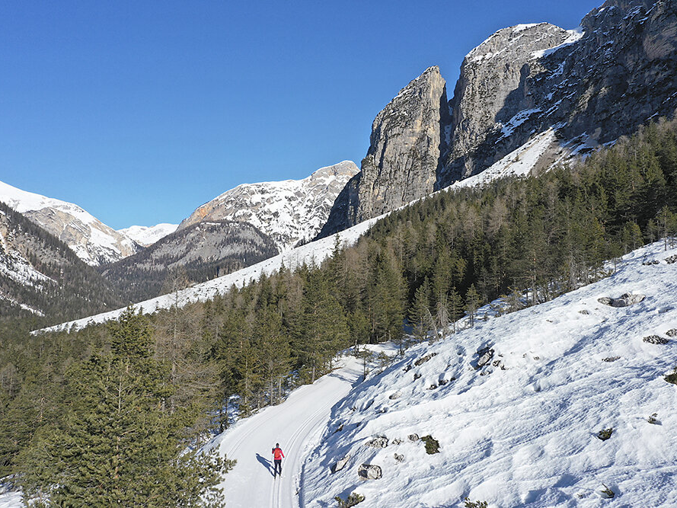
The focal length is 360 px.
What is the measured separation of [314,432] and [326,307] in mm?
20644

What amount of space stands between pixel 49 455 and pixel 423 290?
50162 millimetres

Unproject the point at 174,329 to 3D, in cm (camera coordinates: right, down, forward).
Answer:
(-1437, 665, 3146)

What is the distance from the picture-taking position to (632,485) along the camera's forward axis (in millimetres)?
9900

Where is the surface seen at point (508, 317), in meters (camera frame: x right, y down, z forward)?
(13.91, 5.21, 29.11)

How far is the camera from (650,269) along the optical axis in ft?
88.1

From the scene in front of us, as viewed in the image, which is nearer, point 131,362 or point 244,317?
point 131,362

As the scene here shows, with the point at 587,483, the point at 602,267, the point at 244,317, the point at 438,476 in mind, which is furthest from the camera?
the point at 244,317

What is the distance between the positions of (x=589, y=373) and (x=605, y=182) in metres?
57.8

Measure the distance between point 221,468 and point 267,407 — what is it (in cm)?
1406

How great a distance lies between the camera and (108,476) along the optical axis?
1368cm

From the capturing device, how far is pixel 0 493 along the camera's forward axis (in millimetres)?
46599

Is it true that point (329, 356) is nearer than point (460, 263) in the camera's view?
Yes

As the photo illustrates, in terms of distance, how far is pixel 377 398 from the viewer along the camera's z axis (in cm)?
2414

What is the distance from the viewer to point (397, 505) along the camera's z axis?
13648 millimetres

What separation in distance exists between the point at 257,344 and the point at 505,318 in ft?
83.0

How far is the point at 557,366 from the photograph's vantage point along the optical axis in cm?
1860

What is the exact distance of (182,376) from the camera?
28780 mm

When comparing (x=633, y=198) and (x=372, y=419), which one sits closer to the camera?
(x=372, y=419)

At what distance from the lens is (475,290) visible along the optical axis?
55.6 metres

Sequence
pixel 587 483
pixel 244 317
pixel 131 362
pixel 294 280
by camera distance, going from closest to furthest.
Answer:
pixel 587 483, pixel 131 362, pixel 244 317, pixel 294 280

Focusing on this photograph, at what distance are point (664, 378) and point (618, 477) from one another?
5.90 meters

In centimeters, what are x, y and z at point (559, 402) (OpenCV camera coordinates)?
(973, 656, 1563)
